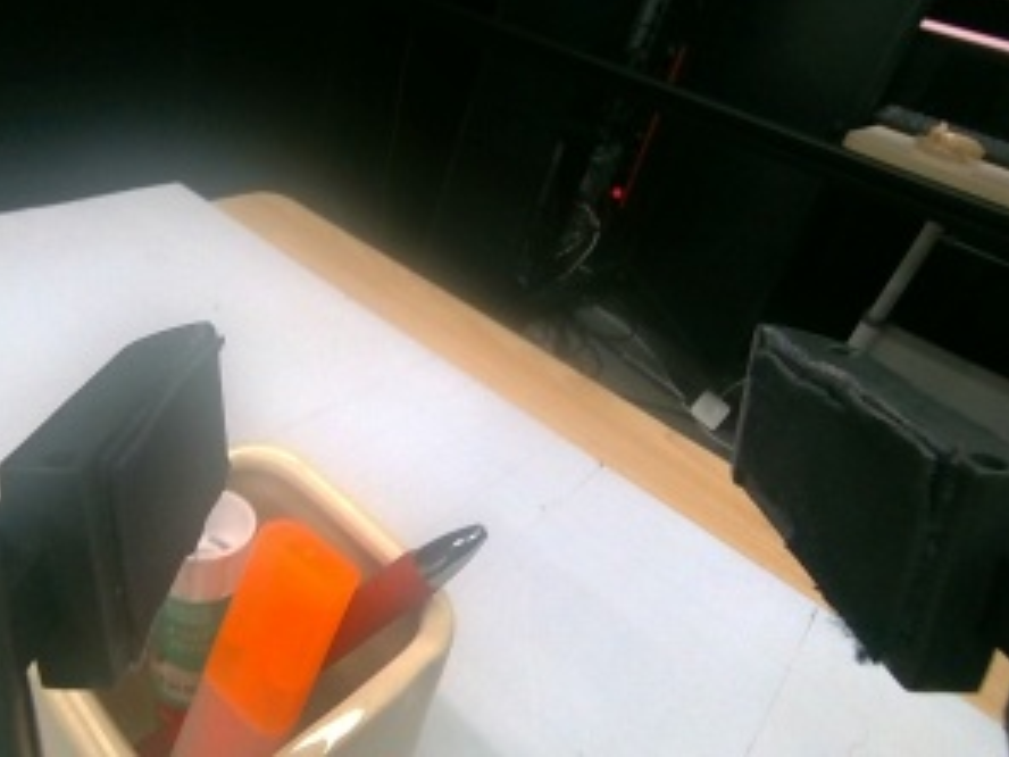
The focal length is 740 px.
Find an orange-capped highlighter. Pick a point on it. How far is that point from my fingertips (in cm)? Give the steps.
Where the fingertips would meet: at (480, 390), depth ≈ 11.2 cm
Orange-capped highlighter: at (298, 577), depth ≈ 15.5 cm
Forward = object depth − fingertip depth = 15.5 − 11.2 = 4.3 cm
Right of the fingertips ≈ -3.5 cm
Down from the fingertips ≈ 4.2 cm
Straight-line distance = √(forward² + right² + down²) = √(4.3² + (-3.5)² + 4.2²) = 7.0 cm
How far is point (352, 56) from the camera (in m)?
1.338
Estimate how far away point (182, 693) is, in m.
0.187
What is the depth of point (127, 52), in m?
1.024
